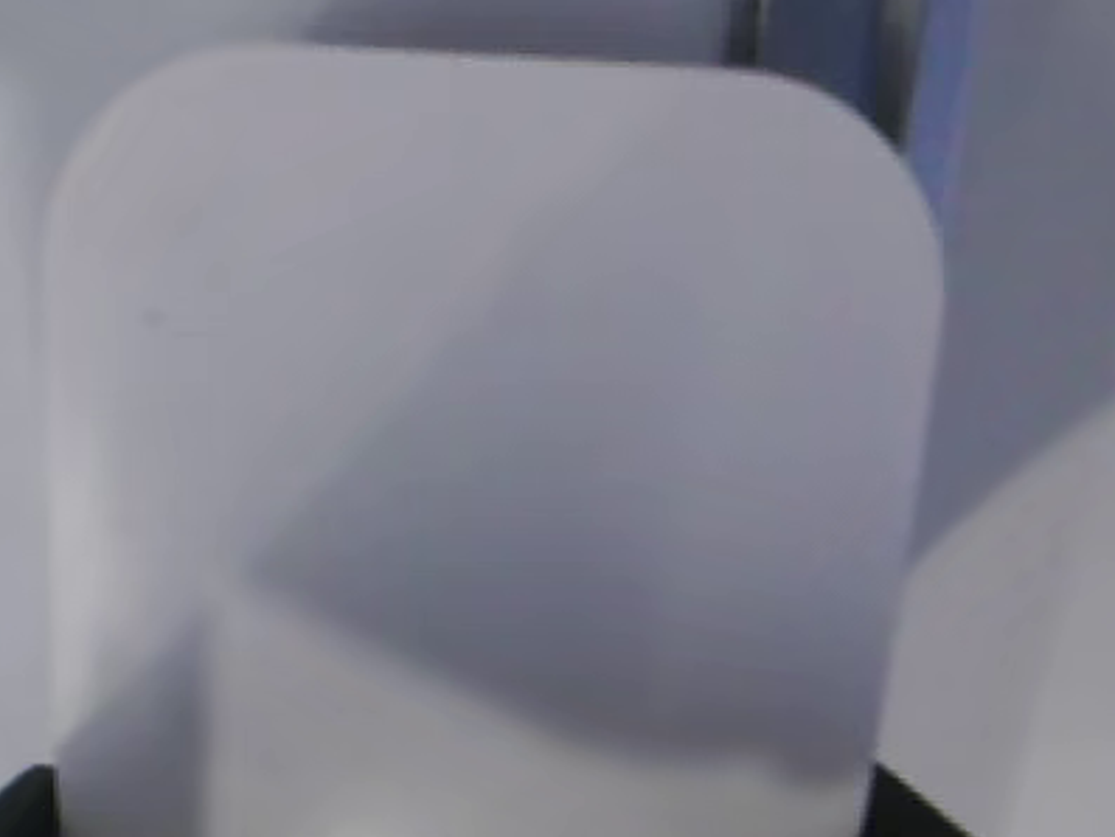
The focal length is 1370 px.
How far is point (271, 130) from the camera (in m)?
0.09
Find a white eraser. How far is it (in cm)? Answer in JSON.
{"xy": [478, 577], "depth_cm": 9.9}
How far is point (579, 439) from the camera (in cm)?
9.7
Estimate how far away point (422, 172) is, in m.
0.09
